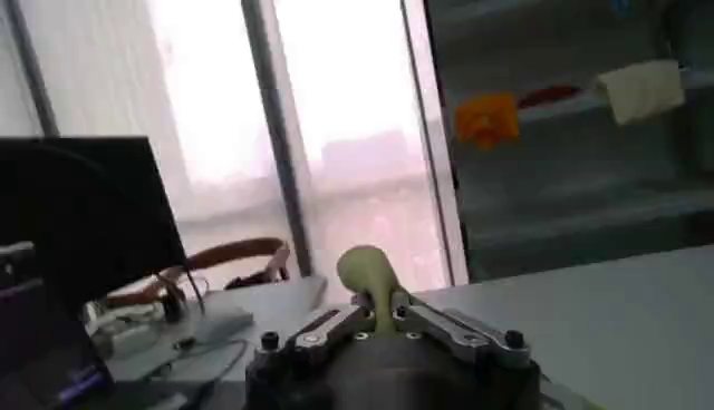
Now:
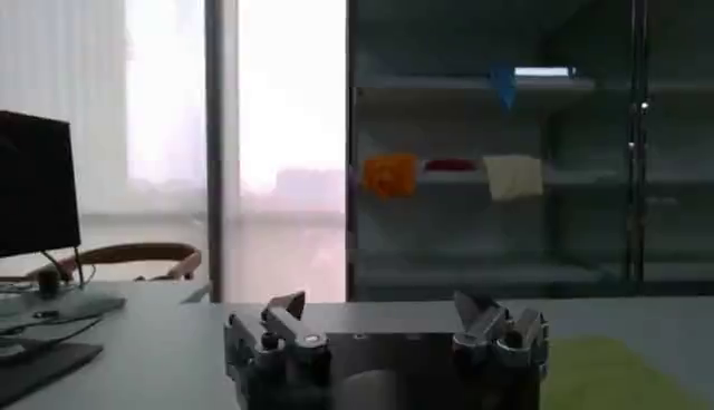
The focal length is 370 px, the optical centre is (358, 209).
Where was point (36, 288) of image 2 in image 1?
[161, 311]
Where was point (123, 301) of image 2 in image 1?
[251, 316]
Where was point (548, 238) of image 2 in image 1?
[680, 159]
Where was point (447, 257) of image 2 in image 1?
[560, 202]
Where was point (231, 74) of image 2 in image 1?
[278, 50]
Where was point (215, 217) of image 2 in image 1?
[293, 204]
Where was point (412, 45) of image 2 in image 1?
out of view
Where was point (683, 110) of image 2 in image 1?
out of view
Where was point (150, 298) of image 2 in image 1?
[274, 307]
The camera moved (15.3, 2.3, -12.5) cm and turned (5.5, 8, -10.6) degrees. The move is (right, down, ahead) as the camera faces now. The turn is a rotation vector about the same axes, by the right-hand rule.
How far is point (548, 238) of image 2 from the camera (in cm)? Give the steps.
Same point in image 1: (680, 159)
Lens distortion: small
Without the rotation = (680, 159) rotated by (-5.5, -8, 10.6) degrees = (599, 247)
Shift in x = 599 - 548 = 51 px
Pixels from centre = 599 - 358 = 241 px
Depth = (focal length · move right - pixels from centre · move ahead) / shift = (370 · 15.3 - 241 · (-12.5)) / 51 = (5661 - (-3012.5)) / 51 = 8673.5 / 51 = 170.1 cm
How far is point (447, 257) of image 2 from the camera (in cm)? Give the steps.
Same point in image 1: (560, 202)
Lens distortion: small
Without the rotation = (560, 202) rotated by (-5.5, -8, 10.6) degrees = (494, 267)
Shift in x = 494 - 447 = 47 px
Pixels from centre = 494 - 358 = 136 px
Depth = (focal length · move right - pixels from centre · move ahead) / shift = (370 · 15.3 - 136 · (-12.5)) / 47 = (5661 - (-1700)) / 47 = 7361 / 47 = 156.6 cm
